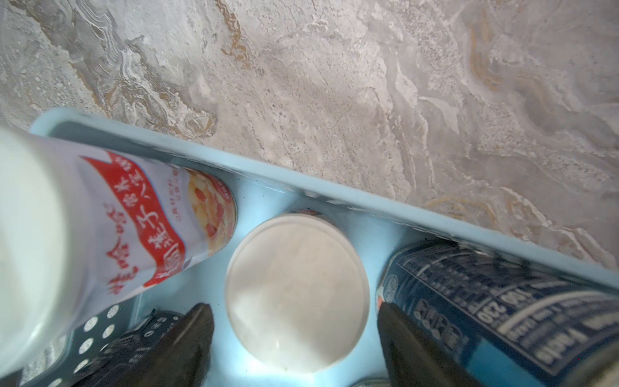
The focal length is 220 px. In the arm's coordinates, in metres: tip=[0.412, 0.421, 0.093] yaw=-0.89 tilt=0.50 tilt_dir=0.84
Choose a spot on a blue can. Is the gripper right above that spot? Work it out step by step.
Blue can: at (521, 324)
Where the gripper would land: (301, 315)
Offset right in the picture ≈ 0.077 m
Offset up in the picture ≈ 0.007 m (measured in the arm's xy plane; from this camera angle, the point appears below the landing spot)
Picture right, in the arm's axes = (cos(yaw), sin(yaw)) = (cos(-0.89), sin(-0.89)) = (0.629, -0.777)
Picture up, in the arm's axes = (-sin(yaw), cos(yaw)) = (0.777, 0.629)
Move = offset right × picture right + offset up × picture up = 0.077 × (0.629, -0.777) + 0.007 × (0.777, 0.629) = (0.054, -0.055) m
Target = tip + move = (0.412, 0.421) + (0.054, -0.055) = (0.466, 0.366) m
Length of the move = √(0.054² + (-0.055)²) = 0.077 m
Lined up (within 0.02 m)? 0.077 ≥ 0.02, so no
